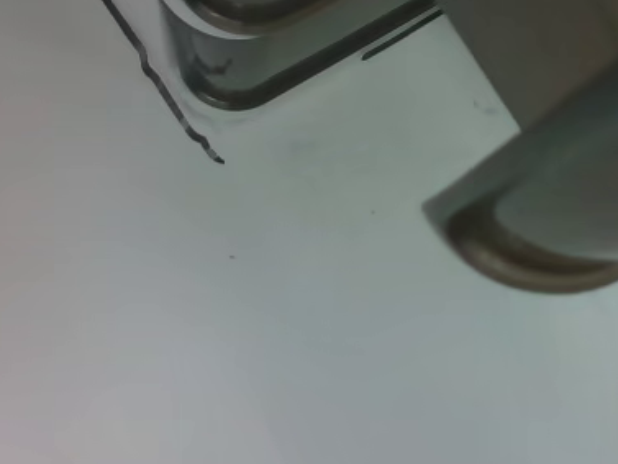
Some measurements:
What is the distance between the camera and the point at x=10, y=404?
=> Looks like 311 mm.
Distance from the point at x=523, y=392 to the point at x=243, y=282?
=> Approximately 93 mm.
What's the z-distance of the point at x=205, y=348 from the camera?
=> That's 310 mm.
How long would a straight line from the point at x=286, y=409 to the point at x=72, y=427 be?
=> My estimate is 64 mm.
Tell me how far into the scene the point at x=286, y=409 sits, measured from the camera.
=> About 311 mm from the camera.
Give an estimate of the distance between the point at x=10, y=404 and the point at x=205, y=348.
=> I'd say 60 mm.
